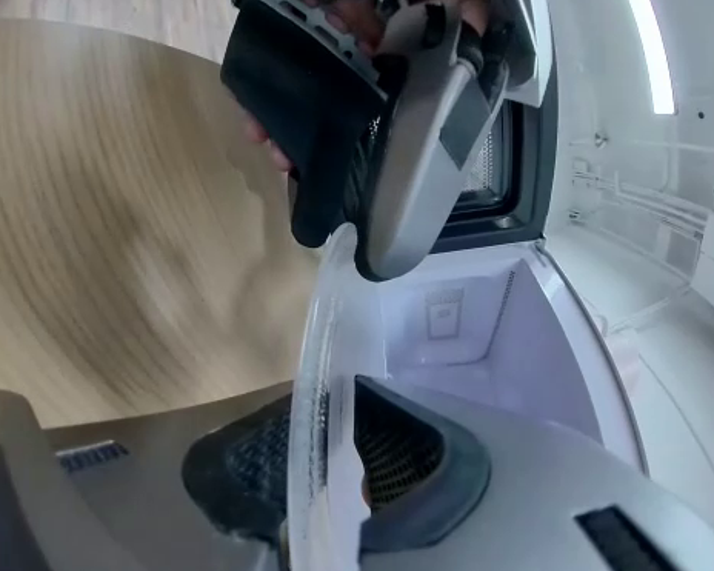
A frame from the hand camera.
What's nearer the camera in this picture, pixel (473, 262) or pixel (142, 133)?
Answer:
Pixel (142, 133)
What's nearer the camera in this picture, pixel (539, 310) or pixel (463, 271)?
Answer:
Pixel (539, 310)
What's nearer the camera in this picture, pixel (533, 176) or pixel (440, 283)?
Answer:
Pixel (533, 176)
